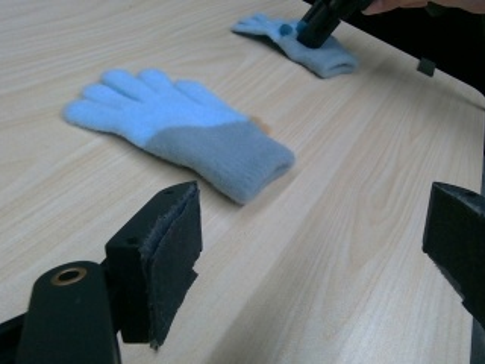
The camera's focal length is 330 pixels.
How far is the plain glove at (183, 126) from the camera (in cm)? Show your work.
Physical size: about 13.5 cm
Endpoints: (93, 83), (282, 173)
Size in pixels = sqrt((282 - 93)^2 + (173 - 83)^2) = 209 px
Distance = focal length * physical size / size in pixels = 330 * 13.5 / 209 = 21.3 cm
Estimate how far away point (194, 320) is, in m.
0.136
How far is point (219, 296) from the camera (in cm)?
14.6
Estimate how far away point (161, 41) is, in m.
0.278
